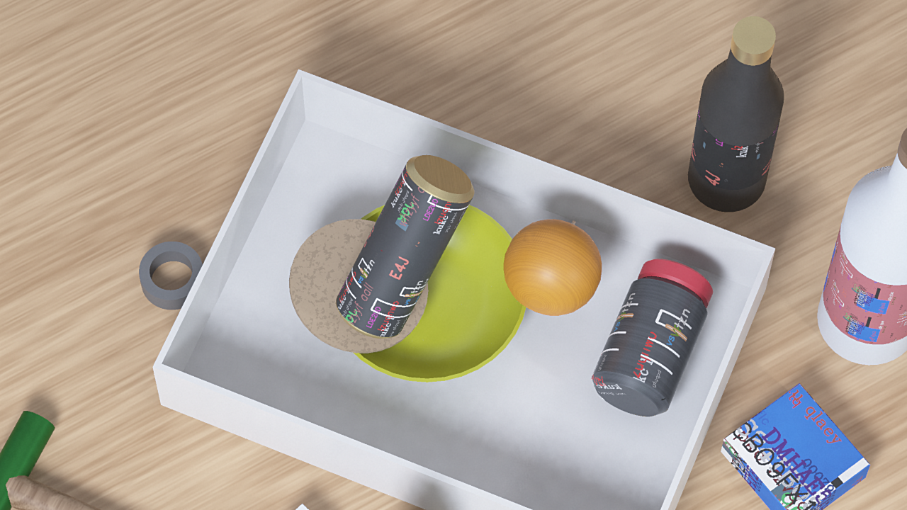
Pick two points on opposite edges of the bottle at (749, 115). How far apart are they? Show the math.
Physical size ~ 5.9 cm
Edge pixels: (699, 107), (779, 121)
Apparent size = sqrt((779 - 699)**2 + (121 - 107)**2) = 81 px
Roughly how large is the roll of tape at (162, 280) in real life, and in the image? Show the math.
Physical size ~ 5.1 cm
Edge pixels: (152, 302), (181, 243)
Apparent size = sqrt((181 - 152)**2 + (302 - 243)**2) = 66 px
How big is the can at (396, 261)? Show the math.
Physical size ~ 14.0 cm
Edge pixels: (360, 332), (449, 162)
Apparent size = sqrt((449 - 360)**2 + (332 - 162)**2) = 192 px
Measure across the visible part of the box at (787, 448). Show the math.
Physical size ~ 8.3 cm
Edge pixels: (758, 414), (832, 501)
Apparent size = sqrt((832 - 758)**2 + (501 - 414)**2) = 114 px
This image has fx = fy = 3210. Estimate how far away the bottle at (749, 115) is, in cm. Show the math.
Depth = focal length * physical size / apparent size = 3210 * 5.9 / 81 = 233.8 cm
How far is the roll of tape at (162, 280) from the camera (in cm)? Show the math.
Depth = focal length * physical size / apparent size = 3210 * 5.1 / 66 = 248.0 cm
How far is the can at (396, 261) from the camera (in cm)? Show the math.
Depth = focal length * physical size / apparent size = 3210 * 14.0 / 192 = 234.1 cm
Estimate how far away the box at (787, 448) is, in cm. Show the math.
Depth = focal length * physical size / apparent size = 3210 * 8.3 / 114 = 233.7 cm
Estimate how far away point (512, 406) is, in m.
2.372
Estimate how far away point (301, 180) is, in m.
2.446
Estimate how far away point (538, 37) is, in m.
2.500
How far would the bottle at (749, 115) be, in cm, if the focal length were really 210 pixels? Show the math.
Depth = focal length * physical size / apparent size = 210 * 5.9 / 81 = 15.3 cm
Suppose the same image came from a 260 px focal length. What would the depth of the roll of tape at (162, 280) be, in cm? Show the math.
Depth = focal length * physical size / apparent size = 260 * 5.1 / 66 = 20.1 cm
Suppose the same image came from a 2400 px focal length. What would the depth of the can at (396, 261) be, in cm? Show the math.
Depth = focal length * physical size / apparent size = 2400 * 14.0 / 192 = 175.0 cm
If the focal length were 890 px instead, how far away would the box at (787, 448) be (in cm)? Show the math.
Depth = focal length * physical size / apparent size = 890 * 8.3 / 114 = 64.8 cm
